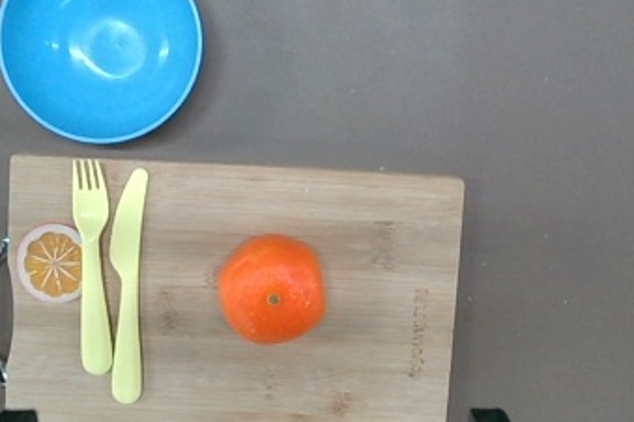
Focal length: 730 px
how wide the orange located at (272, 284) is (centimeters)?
6.8 centimeters
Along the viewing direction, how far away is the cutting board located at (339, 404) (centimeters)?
53.9 centimeters
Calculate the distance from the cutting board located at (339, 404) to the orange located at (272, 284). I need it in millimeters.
131 millimeters
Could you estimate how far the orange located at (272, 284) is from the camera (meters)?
0.471 meters
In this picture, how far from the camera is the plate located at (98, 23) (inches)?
20.0 inches
